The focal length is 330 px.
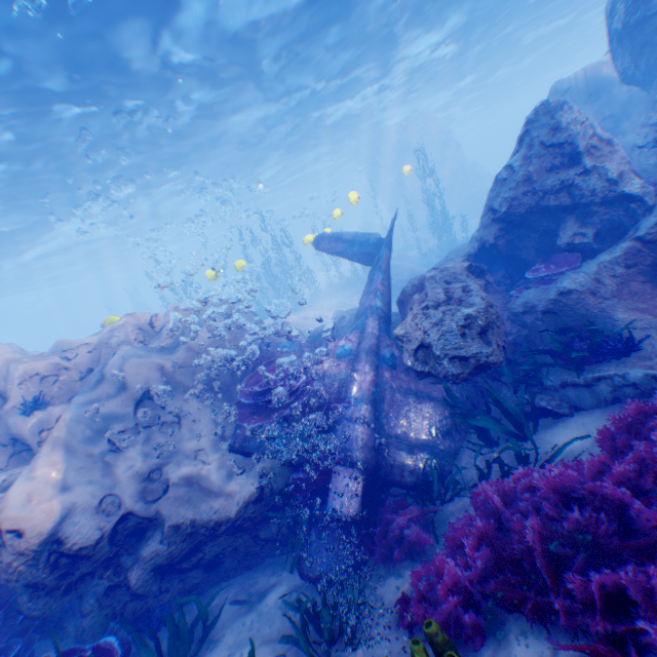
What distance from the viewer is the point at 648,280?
6195 mm

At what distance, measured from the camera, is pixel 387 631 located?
12.7 feet

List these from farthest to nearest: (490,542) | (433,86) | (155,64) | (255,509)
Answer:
(433,86)
(155,64)
(255,509)
(490,542)

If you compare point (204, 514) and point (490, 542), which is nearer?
point (490, 542)

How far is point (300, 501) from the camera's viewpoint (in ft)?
19.5

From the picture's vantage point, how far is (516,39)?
2609cm

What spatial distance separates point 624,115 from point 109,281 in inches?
3183

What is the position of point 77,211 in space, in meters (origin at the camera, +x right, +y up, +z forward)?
(-18.55, 8.61, 24.28)

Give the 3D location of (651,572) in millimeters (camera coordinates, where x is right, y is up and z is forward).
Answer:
(2409, -1819, 2451)

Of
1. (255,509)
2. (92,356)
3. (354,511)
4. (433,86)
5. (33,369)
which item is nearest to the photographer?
(354,511)

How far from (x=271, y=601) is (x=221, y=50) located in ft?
59.8

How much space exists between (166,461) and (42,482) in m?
1.84

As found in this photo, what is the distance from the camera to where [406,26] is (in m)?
17.4

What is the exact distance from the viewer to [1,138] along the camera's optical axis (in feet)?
43.7

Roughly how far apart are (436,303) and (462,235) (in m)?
26.4

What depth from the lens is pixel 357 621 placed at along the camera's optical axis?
4.26 m

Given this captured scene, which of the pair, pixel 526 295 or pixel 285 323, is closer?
pixel 526 295

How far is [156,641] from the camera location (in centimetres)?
479

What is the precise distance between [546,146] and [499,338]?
467 cm

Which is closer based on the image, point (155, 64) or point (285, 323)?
point (285, 323)

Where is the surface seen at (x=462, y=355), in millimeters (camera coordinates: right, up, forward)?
(2194, -445, 5379)

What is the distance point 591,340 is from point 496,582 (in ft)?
13.6

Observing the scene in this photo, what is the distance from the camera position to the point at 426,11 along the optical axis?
55.3ft
